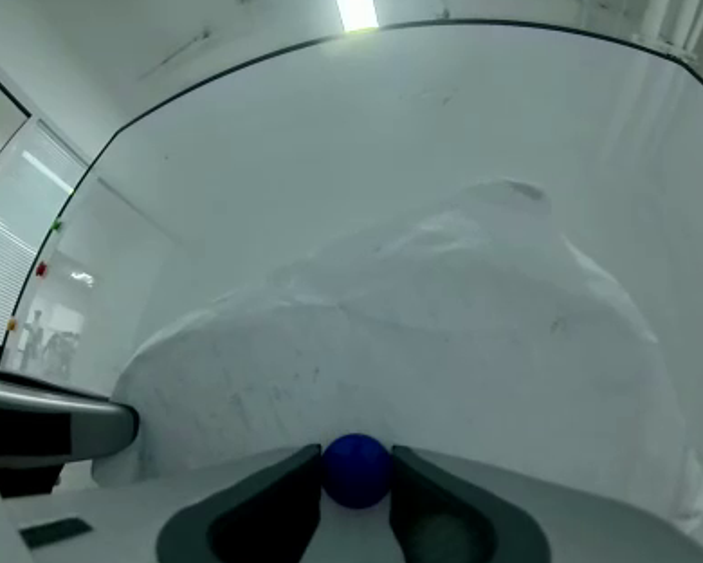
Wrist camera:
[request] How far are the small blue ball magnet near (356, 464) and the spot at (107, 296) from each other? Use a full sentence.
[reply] A string stretched from the small blue ball magnet near (356, 464) to the spot at (107, 296) would measure 26.9 centimeters.
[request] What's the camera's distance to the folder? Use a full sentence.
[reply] I'd need a view that shows the folder, and this one doesn't.
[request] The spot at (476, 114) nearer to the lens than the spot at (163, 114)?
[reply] yes
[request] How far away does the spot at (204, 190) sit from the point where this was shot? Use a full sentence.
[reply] From where the picture was taken, the spot at (204, 190) is about 23.1 centimeters away.
